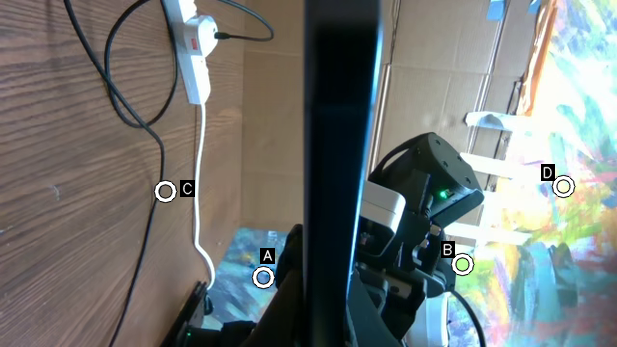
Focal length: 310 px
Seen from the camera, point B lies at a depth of 116.0 centimetres.
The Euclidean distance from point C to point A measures 79.0 centimetres.
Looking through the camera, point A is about 120.7 centimetres away.
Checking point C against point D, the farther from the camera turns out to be point D.
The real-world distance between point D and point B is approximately 42.8 centimetres.
